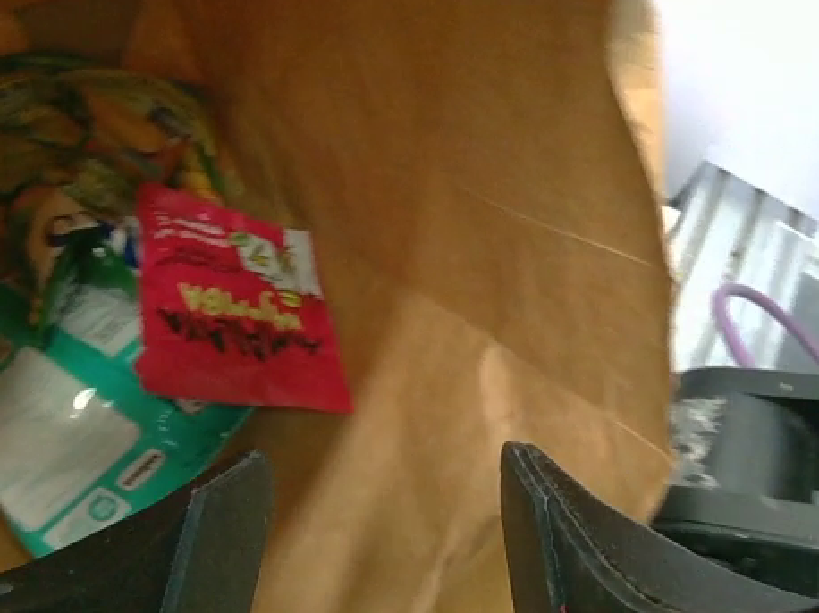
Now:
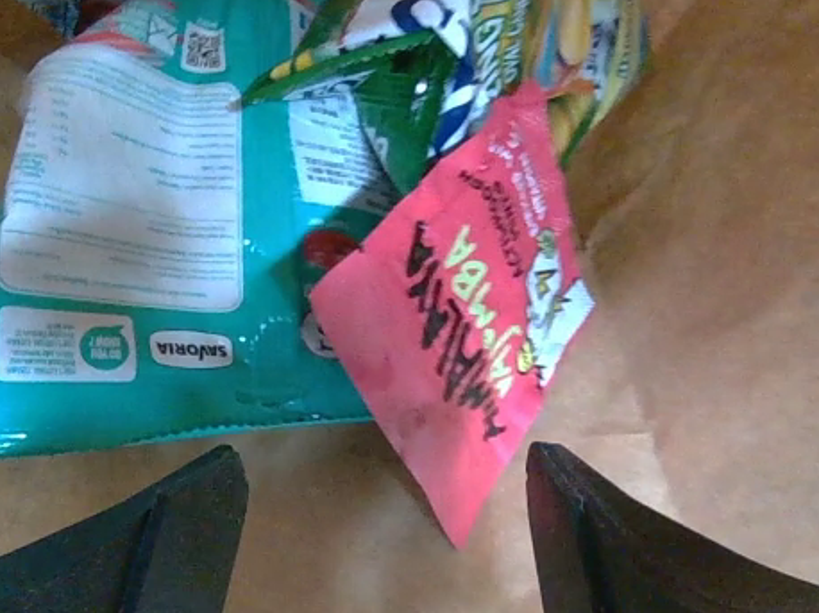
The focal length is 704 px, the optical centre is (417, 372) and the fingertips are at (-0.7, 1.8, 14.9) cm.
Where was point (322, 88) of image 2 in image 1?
[65, 299]
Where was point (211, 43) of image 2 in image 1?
out of view
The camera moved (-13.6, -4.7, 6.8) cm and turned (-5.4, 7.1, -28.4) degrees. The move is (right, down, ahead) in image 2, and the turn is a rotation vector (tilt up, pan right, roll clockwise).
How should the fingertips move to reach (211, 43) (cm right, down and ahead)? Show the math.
In image 1: out of view, so can't triangulate
Depth ≈ 17.9 cm
Right of the camera = (x - centre x) · depth / focal length = (211 - 417) · 17.9 / 704 = -5.2 cm
Down from the camera = (y - centre y) · depth / focal length = (43 - 372) · 17.9 / 704 = -8.4 cm
Offset = (right, down, depth) - fingertips = (-5.2, -8.4, 17.9) - (-0.7, 1.8, 14.9) = (-4.5, -10.2, 3.0) cm
Would closing now pinch that exact spot? no
